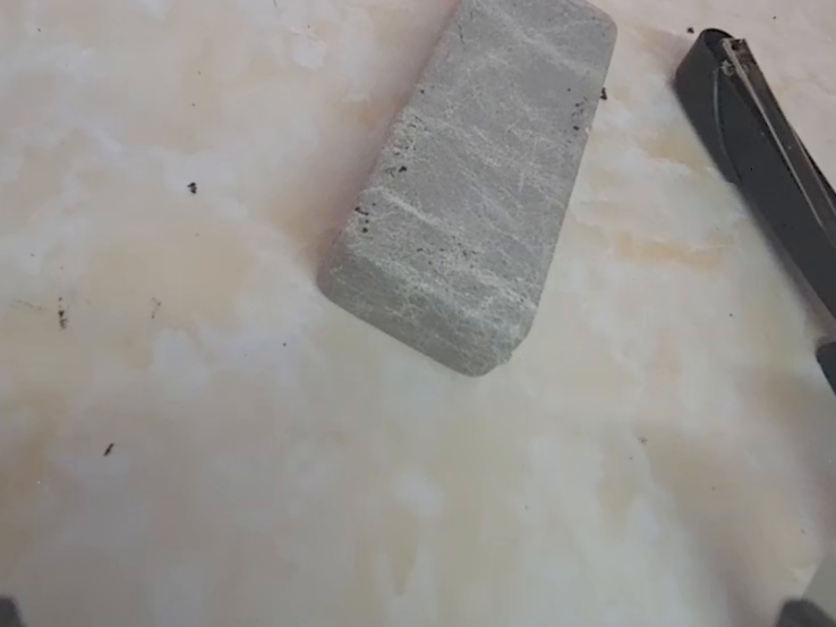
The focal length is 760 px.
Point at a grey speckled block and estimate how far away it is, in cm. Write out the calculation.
Location: (444, 245)
Edge pixels: (395, 120), (567, 206)
Apparent span = sqrt((567 - 395)^2 + (206 - 120)^2) = 192 px
Physical span ≈ 6.4 cm
Depth = focal length * physical span / apparent span = 760 * 6.4 / 192 = 25.3 cm
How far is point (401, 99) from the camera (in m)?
0.31
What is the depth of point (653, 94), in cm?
35.8
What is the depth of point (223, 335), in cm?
23.7
